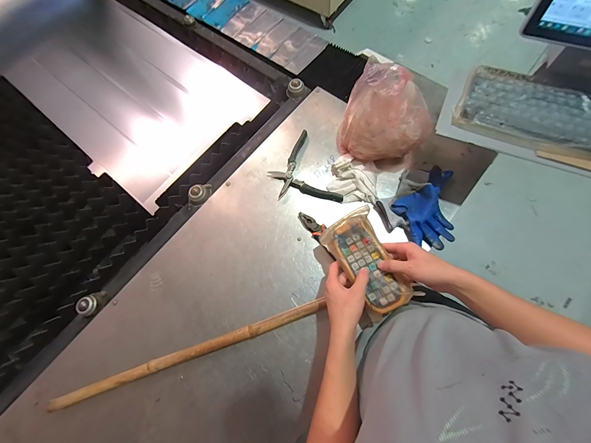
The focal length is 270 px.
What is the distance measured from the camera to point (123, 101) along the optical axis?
2.636 ft

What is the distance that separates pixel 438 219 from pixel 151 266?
0.692 m

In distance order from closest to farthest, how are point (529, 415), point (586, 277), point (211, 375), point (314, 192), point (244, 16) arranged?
point (529, 415) < point (211, 375) < point (314, 192) < point (244, 16) < point (586, 277)

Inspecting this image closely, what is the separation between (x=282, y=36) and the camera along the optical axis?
85.9 cm

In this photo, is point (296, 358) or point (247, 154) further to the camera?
point (247, 154)

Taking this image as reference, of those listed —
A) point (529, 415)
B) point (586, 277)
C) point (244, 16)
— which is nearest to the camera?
point (529, 415)

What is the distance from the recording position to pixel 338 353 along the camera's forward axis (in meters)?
0.450

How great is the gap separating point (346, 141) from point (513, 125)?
33.7 centimetres

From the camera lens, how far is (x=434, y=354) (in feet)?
1.123

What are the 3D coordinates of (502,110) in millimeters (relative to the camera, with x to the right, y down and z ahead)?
(405, -217, 530)

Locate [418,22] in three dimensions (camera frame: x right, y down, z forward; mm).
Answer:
(801, -1297, 1764)

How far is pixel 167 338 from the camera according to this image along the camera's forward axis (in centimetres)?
60.9

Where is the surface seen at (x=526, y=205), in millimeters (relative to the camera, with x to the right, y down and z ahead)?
(1205, -85, 1414)

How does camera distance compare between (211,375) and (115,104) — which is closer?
(211,375)

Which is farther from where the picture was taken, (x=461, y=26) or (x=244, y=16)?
(x=461, y=26)

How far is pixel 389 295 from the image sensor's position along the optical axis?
51.4 cm

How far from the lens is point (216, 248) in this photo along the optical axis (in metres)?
0.664

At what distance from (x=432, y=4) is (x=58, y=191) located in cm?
229.0

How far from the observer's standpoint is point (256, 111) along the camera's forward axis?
774mm

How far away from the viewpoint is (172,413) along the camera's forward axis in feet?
1.837

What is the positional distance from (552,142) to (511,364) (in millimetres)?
460

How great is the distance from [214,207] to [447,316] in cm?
56.1

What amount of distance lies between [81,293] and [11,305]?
0.569ft
